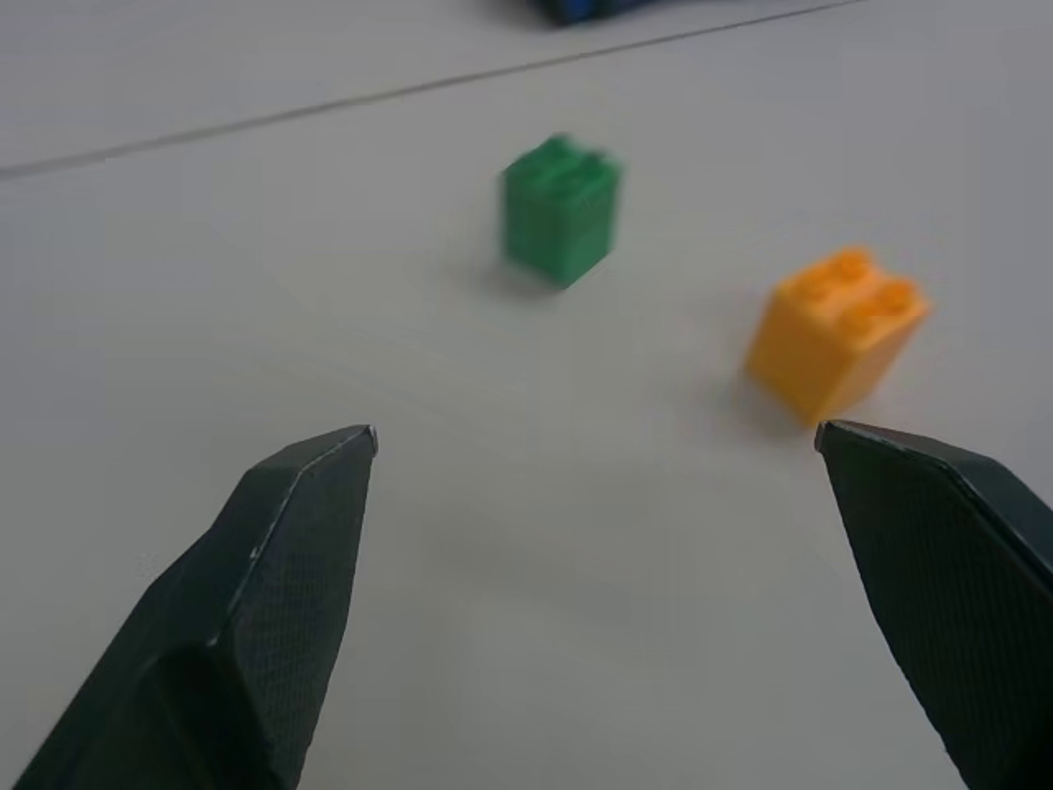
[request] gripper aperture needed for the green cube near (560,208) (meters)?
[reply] 0.037
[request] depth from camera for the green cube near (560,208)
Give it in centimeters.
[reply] 19.3
